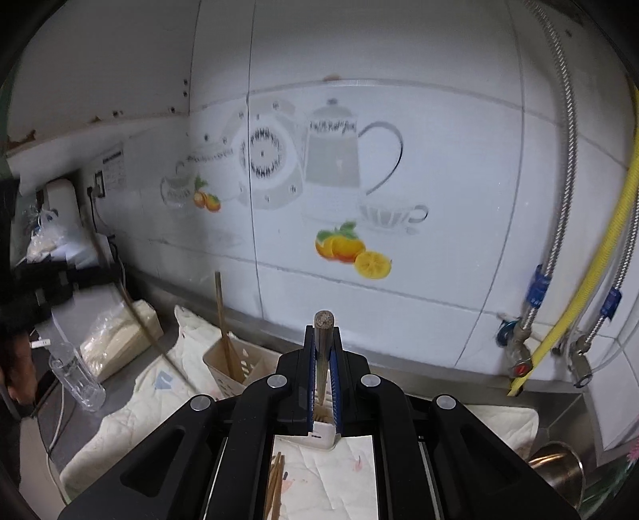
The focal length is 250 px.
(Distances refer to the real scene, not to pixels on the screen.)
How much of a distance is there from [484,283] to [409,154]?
0.173 m

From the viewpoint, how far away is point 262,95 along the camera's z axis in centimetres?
24.5

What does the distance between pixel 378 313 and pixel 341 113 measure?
0.835 ft

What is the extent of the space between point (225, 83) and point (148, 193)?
29.5 centimetres

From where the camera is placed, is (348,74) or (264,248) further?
(264,248)

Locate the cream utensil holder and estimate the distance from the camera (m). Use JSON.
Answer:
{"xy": [236, 360], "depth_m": 0.344}

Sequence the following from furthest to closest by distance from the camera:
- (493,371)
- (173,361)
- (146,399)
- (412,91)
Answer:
(173,361)
(146,399)
(493,371)
(412,91)

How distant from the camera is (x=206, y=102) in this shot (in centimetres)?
27.3

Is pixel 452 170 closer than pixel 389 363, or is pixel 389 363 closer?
pixel 452 170

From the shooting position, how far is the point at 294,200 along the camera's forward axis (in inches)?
11.75

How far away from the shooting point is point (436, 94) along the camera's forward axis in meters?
0.180

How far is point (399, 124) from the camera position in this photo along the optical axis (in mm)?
211

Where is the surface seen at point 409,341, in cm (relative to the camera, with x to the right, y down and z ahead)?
(12.9, 9.9, 32.6)

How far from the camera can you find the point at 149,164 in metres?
0.373

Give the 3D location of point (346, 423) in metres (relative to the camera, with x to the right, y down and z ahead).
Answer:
(0.008, 0.046, 0.064)

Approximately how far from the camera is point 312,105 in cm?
23.4

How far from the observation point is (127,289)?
1.814ft

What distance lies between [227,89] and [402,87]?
23.3 cm
